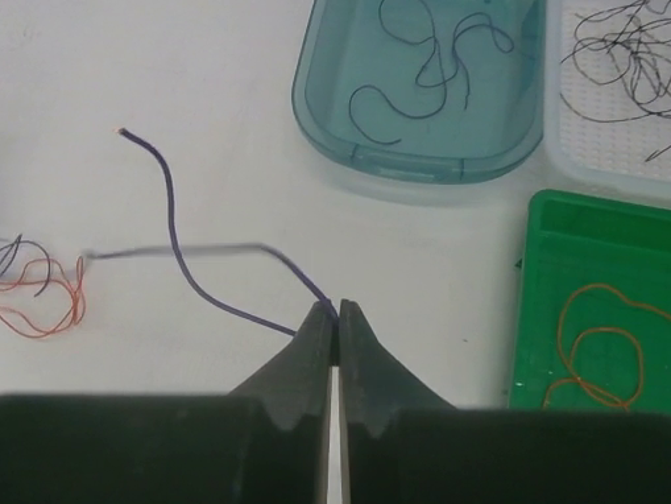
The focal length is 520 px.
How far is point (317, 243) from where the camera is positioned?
1.802 feet

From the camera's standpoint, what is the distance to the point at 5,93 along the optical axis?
64.7 centimetres

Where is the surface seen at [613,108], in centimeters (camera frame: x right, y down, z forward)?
(31.1, -16.0, 57.0)

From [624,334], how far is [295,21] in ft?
1.751

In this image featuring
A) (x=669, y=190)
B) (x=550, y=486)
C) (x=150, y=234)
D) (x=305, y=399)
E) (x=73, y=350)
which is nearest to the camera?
(x=550, y=486)

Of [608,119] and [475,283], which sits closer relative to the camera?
[475,283]

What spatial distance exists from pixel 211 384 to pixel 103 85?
406mm

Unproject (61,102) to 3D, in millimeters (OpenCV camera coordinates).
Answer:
(-341, -187, 638)

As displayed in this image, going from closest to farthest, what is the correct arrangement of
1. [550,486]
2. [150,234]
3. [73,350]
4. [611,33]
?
[550,486] → [73,350] → [150,234] → [611,33]

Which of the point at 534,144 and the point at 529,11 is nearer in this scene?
the point at 534,144

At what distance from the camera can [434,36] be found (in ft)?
2.079

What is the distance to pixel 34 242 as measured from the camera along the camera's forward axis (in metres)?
0.566

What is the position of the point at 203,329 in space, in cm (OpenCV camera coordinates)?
(-13.3, 7.8, 52.1)

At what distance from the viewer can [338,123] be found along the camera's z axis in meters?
0.588

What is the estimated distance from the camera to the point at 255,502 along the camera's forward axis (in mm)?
40

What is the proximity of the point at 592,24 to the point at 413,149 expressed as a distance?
0.904 feet

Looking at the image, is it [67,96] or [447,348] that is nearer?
[447,348]

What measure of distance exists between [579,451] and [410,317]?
48.8 cm

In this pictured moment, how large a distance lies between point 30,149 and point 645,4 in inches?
30.05

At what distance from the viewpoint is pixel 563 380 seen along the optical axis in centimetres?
47.3

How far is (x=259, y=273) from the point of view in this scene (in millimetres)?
540

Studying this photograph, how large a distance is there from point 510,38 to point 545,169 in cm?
19.2

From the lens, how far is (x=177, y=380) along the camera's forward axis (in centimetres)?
50.3
